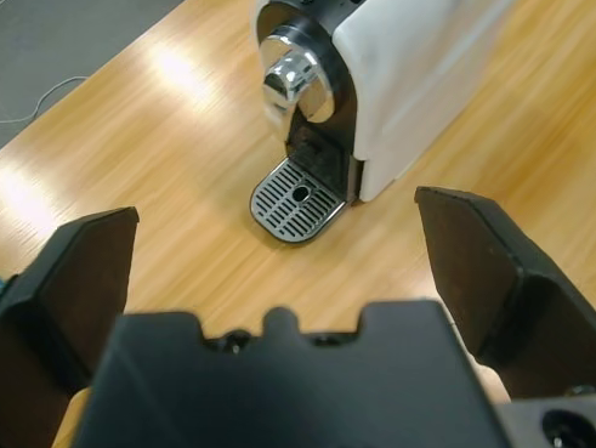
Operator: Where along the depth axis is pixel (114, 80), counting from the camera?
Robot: 19.6 inches.
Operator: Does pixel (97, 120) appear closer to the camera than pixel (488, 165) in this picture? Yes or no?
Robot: No.
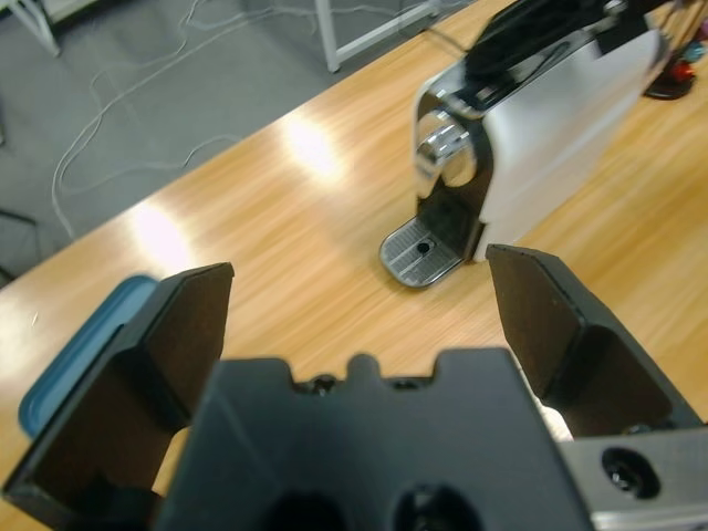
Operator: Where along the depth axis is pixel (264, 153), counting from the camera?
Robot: 21.2 inches.
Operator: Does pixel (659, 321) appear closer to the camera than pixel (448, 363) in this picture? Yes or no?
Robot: No.
